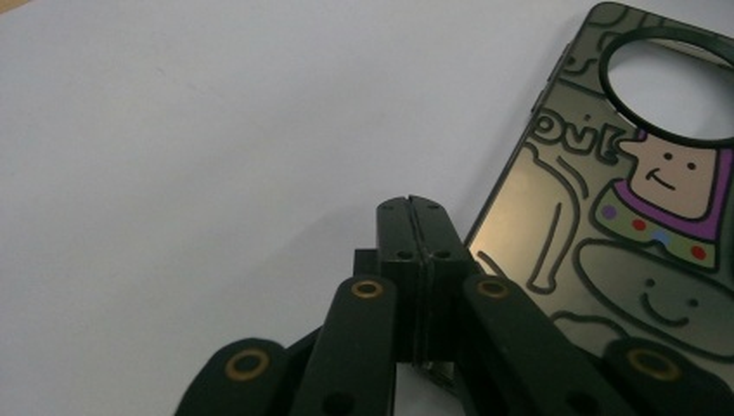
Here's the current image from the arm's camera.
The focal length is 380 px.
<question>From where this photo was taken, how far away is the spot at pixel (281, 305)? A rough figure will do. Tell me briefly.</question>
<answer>Roughly 11 cm.</answer>
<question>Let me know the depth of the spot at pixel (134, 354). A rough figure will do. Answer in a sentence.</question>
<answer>The camera is 11 cm from the spot at pixel (134, 354).</answer>
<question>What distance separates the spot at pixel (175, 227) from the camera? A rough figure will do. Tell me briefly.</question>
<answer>Estimated at 12 cm.</answer>
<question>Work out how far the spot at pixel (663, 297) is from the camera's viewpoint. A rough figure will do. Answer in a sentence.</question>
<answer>The spot at pixel (663, 297) sits about 9 cm away.</answer>
